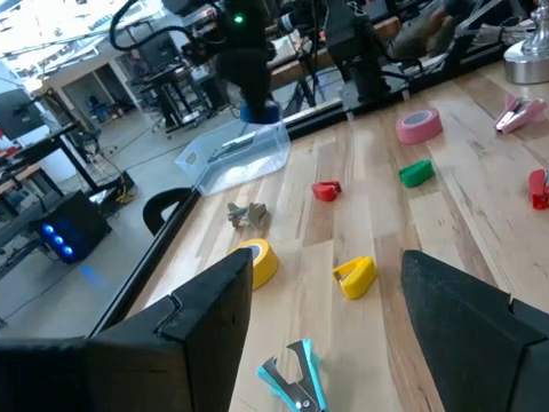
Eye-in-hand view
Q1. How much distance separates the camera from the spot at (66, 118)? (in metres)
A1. 4.581 metres

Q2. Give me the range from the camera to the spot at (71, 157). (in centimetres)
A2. 396.5 centimetres

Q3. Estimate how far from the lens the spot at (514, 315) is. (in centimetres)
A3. 6.4 centimetres

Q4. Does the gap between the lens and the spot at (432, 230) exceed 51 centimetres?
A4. no

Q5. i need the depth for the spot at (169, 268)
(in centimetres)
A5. 53.0 centimetres

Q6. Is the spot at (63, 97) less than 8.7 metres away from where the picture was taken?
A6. yes

